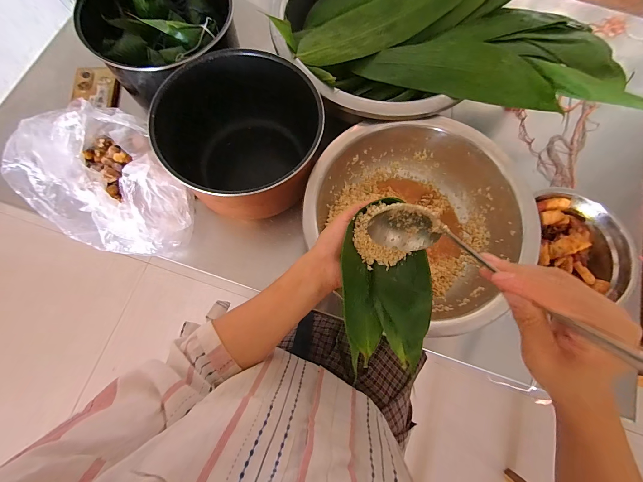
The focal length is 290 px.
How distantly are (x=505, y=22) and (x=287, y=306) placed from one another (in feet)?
1.741

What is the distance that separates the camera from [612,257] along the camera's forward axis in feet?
1.487

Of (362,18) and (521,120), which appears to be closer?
(362,18)

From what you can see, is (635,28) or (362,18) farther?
(635,28)

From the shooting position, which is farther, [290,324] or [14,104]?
[14,104]

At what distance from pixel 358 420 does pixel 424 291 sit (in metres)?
0.159

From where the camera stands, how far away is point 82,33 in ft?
1.406

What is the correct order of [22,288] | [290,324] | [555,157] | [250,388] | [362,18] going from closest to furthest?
[250,388], [290,324], [362,18], [555,157], [22,288]

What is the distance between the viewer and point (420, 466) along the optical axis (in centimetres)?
94.5

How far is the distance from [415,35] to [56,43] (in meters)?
0.695

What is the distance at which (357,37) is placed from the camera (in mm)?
478

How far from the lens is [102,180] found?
1.552 feet

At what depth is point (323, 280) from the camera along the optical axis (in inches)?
12.48

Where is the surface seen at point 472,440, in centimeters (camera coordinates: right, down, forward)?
(47.4, 62.4, 91.2)

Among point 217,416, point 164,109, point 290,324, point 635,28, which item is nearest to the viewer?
point 217,416

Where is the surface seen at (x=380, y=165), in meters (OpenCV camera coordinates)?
(0.103, -0.133, 0.510)

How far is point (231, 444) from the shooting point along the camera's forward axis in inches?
8.47

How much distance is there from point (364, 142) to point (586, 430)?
40.1 centimetres

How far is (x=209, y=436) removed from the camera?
0.210 meters

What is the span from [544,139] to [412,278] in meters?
0.464

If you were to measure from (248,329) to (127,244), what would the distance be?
9.77 inches

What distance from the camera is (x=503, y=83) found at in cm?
42.6

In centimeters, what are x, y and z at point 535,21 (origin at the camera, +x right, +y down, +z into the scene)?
(31.7, -32.6, 43.2)
